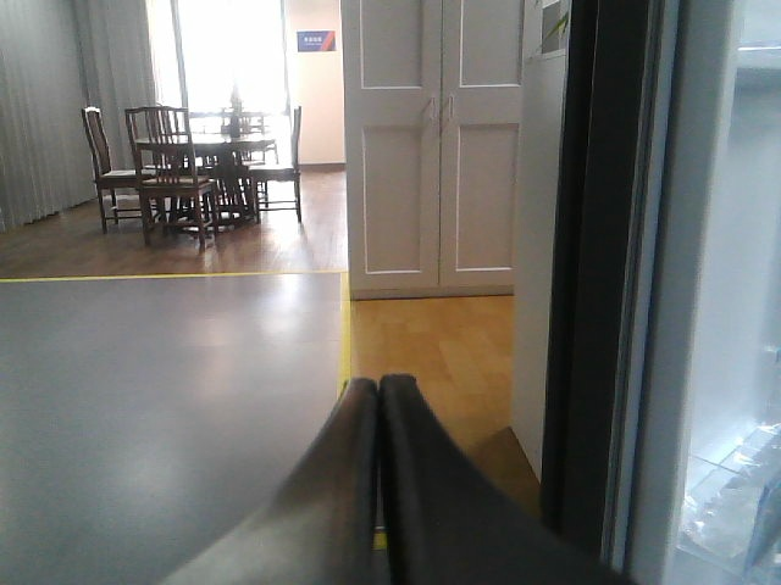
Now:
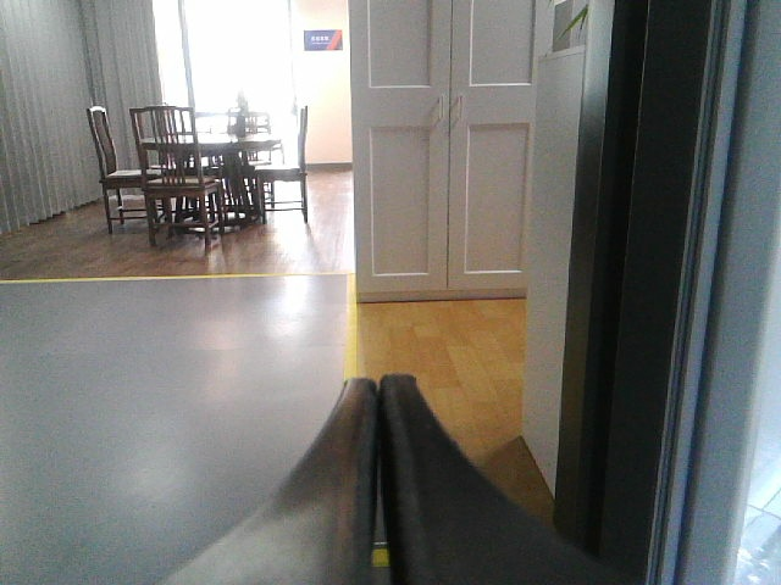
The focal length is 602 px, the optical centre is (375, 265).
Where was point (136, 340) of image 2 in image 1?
[132, 337]
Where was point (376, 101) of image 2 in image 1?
[369, 102]
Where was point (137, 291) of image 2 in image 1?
[132, 290]
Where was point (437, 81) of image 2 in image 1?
[428, 81]
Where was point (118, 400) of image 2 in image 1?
[116, 394]
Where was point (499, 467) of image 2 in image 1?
[488, 456]
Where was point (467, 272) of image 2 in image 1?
[459, 269]
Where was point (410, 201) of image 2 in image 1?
[402, 200]
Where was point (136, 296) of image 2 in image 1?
[131, 295]
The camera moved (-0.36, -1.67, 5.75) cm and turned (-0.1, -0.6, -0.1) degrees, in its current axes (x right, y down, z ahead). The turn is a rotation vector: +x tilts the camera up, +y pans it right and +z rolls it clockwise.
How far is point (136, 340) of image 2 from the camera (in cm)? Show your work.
Match in image 1: (132, 337)
Lens distortion: small
Without the rotation = (132, 337) rotated by (0.1, 0.6, 0.1) degrees = (139, 335)
Parallax in y = 335 − 340 = -5 px, too small to triangulate
Estimated depth ≈ 286.4 cm
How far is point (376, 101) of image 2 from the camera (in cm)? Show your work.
Match in image 1: (369, 102)
Lens distortion: small
Without the rotation = (369, 102) rotated by (0.1, 0.6, 0.1) degrees = (376, 101)
Parallax in x = 376 − 376 = 0 px, too small to triangulate
Estimated depth ≈ 303.5 cm
